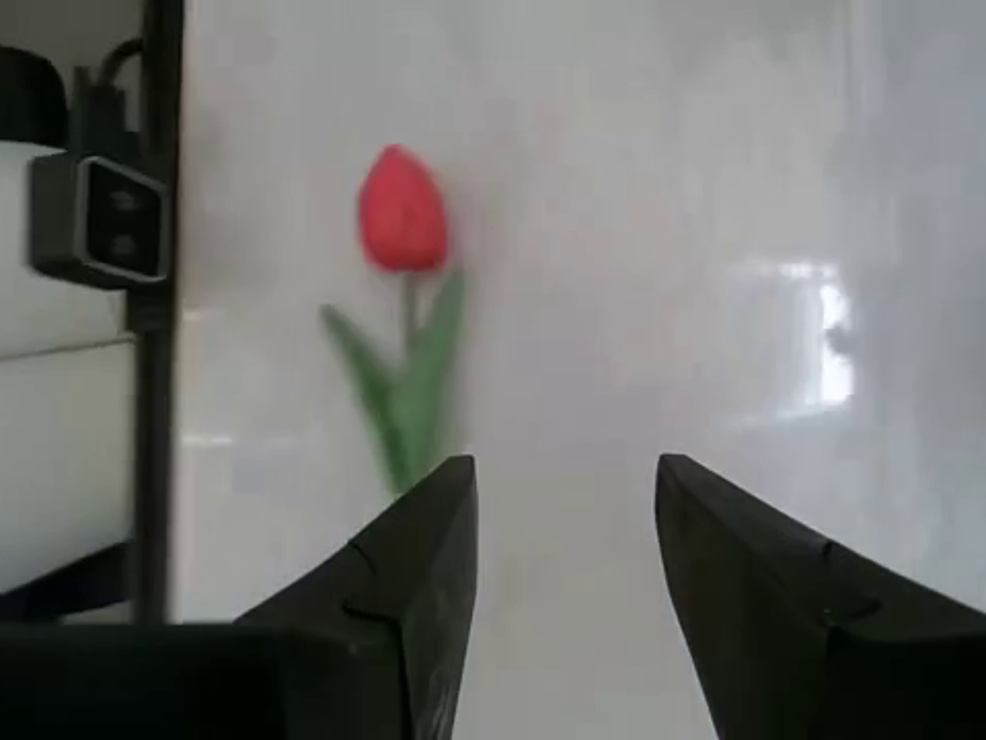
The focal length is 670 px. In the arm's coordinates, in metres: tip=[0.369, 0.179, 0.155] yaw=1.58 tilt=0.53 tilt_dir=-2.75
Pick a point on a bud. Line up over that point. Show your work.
Bud: at (403, 210)
Spot straight below the gripper: (614, 470)
Gap right in the image ≈ -0.073 m
Gap up in the image ≈ 0.096 m
Image right, in the arm's axes = (cos(yaw), sin(yaw)) = (cos(1.58), sin(1.58)) = (-0.009, 1.000)
Image up, in the arm's axes = (-sin(yaw), cos(yaw)) = (-1.000, -0.009)
Move = gap right · image right + gap up · image up = -0.073 · (-0.009, 1.000) + 0.096 · (-1.000, -0.009) = (-0.095, -0.074) m
New position = tip + move = (0.369, 0.179) + (-0.095, -0.074) = (0.274, 0.105) m
Distance to move = √((-0.095)² + (-0.074)²) = 0.120 m
Lined up to begin with (within 0.02 m)? 0.120 ≥ 0.02, so no
